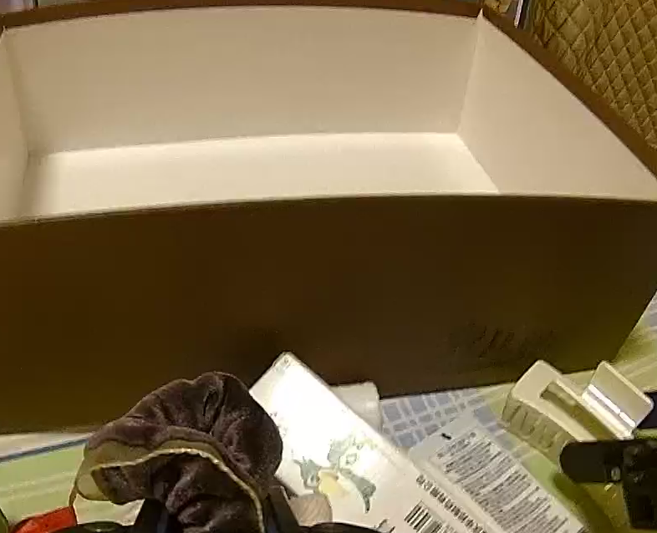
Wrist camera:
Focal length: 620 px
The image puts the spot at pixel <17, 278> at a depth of 19 cm.
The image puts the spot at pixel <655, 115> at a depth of 93 cm.
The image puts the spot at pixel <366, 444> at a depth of 22 cm.
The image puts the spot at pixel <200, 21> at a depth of 39 cm.
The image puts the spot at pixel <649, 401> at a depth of 26 cm.
